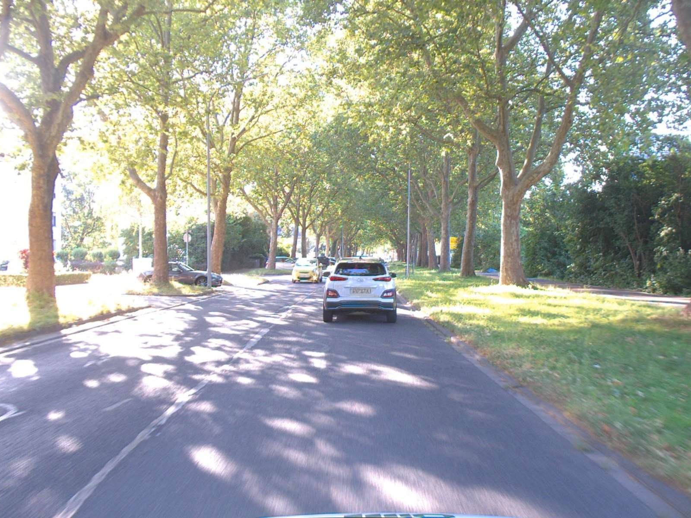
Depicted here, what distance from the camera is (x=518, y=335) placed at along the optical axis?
11.8m

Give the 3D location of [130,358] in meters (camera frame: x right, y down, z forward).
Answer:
(-3.23, 1.43, 10.57)

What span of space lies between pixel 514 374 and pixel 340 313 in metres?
7.85

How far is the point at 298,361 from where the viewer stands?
410 inches

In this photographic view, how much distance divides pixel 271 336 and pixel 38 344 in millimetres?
4176

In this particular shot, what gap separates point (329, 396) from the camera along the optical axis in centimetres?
782

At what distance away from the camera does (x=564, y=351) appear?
996 centimetres

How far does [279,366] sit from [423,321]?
8.06 meters

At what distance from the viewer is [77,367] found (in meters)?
9.75

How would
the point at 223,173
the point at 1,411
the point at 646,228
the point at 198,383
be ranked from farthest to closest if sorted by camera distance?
the point at 223,173 → the point at 646,228 → the point at 198,383 → the point at 1,411

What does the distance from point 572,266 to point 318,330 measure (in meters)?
25.3

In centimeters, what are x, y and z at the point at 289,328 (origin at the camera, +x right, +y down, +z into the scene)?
(-122, 145, 1526)

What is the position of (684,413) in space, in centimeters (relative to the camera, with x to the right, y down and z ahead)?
(288, 125, 586)

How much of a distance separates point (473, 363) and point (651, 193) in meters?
23.0

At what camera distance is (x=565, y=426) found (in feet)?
21.2

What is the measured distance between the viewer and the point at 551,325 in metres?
13.4

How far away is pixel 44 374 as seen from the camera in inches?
360

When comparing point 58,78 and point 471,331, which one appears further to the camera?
point 58,78

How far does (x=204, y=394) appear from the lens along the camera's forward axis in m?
7.92

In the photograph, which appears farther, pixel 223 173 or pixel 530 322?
pixel 223 173

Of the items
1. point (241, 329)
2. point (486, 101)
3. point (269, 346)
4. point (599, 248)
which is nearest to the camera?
point (269, 346)

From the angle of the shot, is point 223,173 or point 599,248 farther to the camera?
point 223,173

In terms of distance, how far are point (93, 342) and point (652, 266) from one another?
79.9 feet
